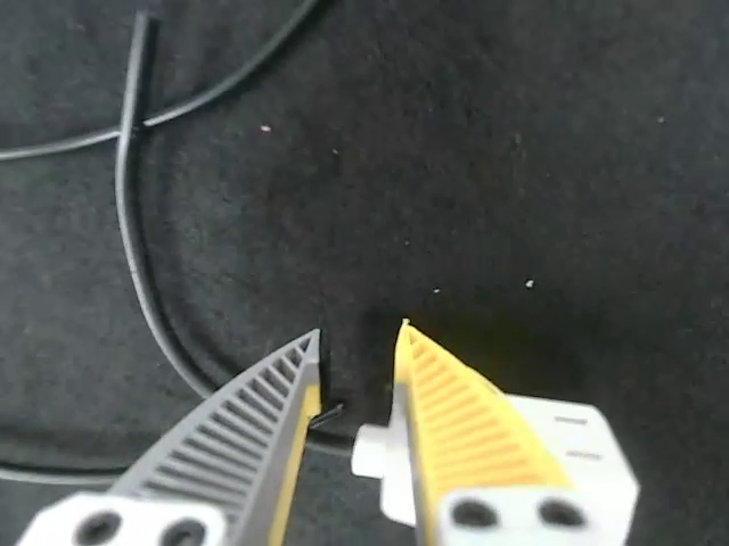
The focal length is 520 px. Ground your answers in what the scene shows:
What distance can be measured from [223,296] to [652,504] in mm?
120

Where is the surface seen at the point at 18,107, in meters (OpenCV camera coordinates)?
(-0.084, -0.040, 0.131)

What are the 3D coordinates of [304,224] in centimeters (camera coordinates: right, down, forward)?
(-1.2, -1.0, 12.9)

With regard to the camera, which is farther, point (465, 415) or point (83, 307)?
point (83, 307)

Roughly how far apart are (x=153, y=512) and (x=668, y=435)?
0.390 ft

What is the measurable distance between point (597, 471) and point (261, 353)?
81 millimetres

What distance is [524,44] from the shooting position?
119mm

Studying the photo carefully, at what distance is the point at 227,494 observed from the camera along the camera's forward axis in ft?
0.26

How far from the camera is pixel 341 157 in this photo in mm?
126

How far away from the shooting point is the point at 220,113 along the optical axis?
0.417ft

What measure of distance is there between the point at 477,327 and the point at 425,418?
37 millimetres

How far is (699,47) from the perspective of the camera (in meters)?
0.12

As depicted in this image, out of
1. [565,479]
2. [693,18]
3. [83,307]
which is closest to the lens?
[565,479]

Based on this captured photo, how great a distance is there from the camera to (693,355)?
0.408 ft

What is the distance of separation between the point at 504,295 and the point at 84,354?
0.359ft

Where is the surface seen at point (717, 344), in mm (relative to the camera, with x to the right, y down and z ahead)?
(87, 18, 124)

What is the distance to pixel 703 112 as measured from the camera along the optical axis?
11.8 cm

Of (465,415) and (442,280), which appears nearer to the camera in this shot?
(465,415)

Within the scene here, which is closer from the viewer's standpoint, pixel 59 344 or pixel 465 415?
pixel 465 415

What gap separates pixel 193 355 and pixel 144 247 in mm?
31

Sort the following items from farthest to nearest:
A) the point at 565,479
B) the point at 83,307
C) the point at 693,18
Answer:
the point at 83,307 > the point at 693,18 > the point at 565,479

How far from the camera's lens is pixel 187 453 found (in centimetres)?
8.8

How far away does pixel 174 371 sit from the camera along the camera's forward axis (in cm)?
13.6
